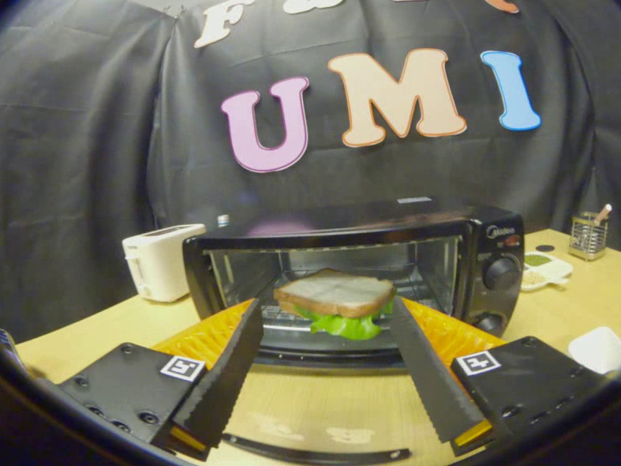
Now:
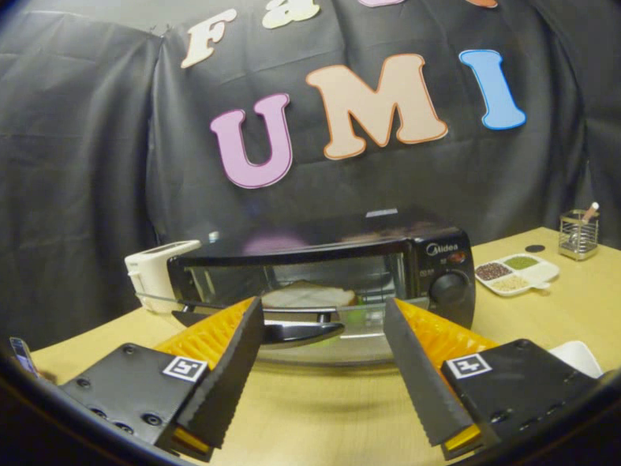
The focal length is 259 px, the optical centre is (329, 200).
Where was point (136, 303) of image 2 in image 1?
[132, 291]
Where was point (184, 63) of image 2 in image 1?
[197, 43]
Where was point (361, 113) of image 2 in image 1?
[382, 102]
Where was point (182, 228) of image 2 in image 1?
[184, 211]
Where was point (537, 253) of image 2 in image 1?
[549, 252]
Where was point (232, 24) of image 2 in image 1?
[251, 7]
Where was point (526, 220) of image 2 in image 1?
[536, 221]
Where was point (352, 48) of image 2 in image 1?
[375, 38]
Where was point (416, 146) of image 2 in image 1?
[434, 140]
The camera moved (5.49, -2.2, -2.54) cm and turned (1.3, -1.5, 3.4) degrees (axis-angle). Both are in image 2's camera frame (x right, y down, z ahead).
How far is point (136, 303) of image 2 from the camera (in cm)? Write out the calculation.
In image 1: (132, 291)
Lens distortion: too large to triangulate
Depth ≈ 67.0 cm
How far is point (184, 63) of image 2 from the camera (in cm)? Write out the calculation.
In image 1: (197, 43)
Lens distortion: too large to triangulate
Depth ≈ 82.9 cm
